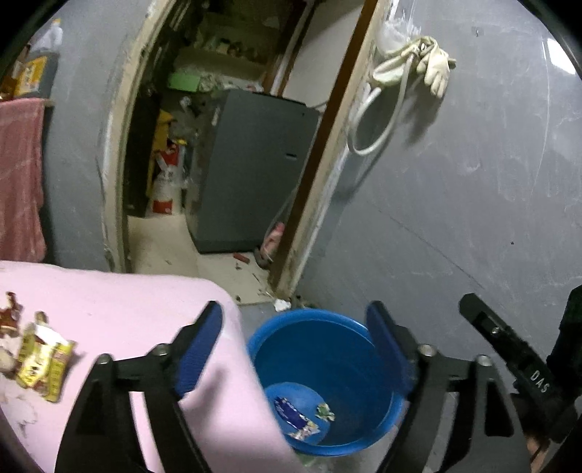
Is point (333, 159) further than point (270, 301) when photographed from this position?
No

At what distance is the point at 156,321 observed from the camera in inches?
7.46

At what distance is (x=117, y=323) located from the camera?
16.5 cm

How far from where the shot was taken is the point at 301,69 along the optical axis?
4.048 ft

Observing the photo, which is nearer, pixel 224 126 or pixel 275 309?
pixel 224 126

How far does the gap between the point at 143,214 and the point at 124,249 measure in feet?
2.648

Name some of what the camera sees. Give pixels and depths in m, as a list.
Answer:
- pink worktop (127, 302): 0.194 m
- blue bucket (291, 328): 0.388 m

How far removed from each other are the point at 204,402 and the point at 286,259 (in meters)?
0.830

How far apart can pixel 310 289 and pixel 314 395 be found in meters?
0.598

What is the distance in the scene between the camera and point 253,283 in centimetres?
107.7

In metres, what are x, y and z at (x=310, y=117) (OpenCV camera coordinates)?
(0.090, -0.653, 1.006)

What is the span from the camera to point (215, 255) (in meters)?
1.172

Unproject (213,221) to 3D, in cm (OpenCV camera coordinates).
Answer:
(-39.4, -11.8, 106.7)

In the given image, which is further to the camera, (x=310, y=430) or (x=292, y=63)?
(x=292, y=63)

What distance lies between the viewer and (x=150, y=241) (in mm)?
1076

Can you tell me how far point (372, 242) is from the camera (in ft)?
2.493

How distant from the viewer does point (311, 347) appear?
17.20 inches

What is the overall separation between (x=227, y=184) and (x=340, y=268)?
63.4 cm
